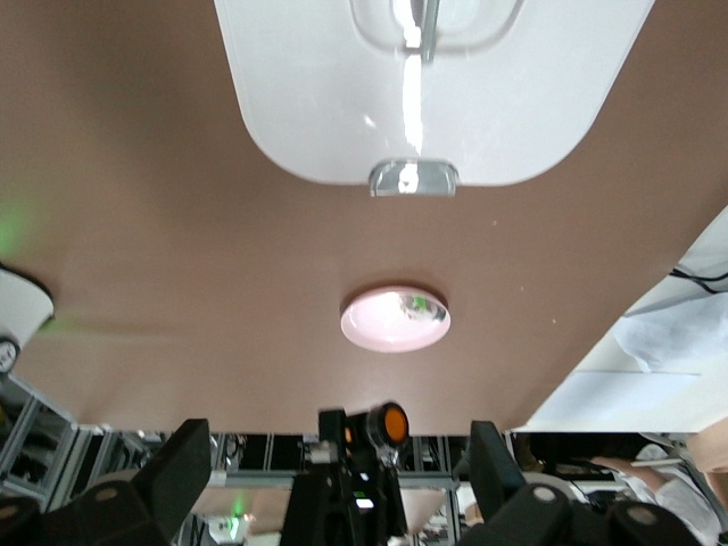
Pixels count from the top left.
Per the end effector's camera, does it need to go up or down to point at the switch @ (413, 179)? Nudge it up.
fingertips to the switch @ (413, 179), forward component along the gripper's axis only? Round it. It's 17 centimeters.
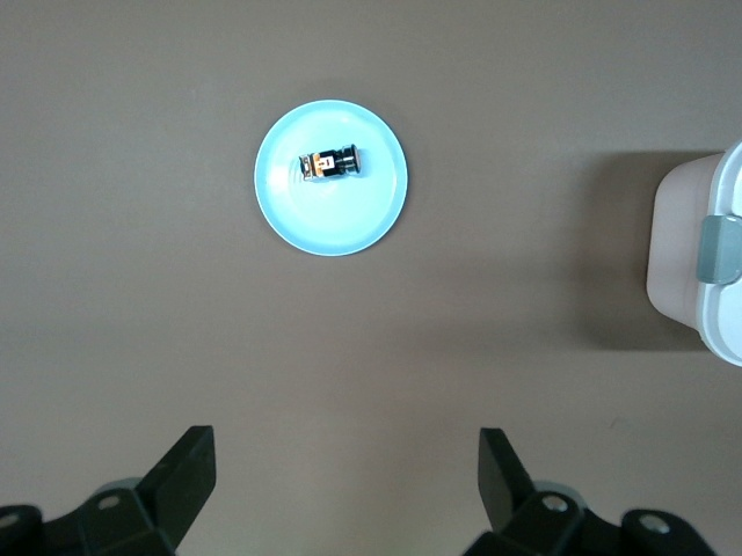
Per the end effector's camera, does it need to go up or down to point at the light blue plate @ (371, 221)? Nudge it up.
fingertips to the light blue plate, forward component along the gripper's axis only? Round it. It's 41 centimeters.
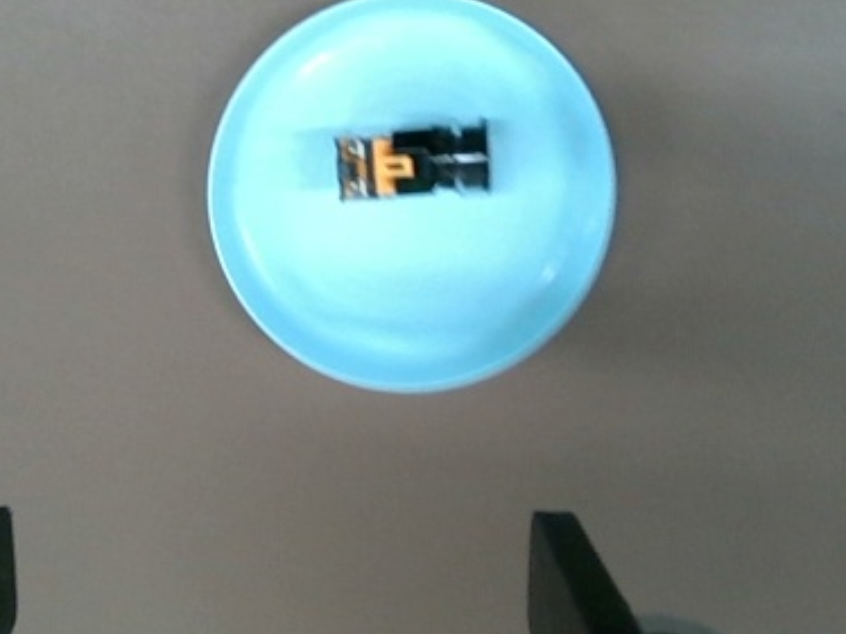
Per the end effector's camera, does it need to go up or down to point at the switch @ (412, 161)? Nudge it up.
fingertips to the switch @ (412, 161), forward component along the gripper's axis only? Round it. It's 22 centimeters.
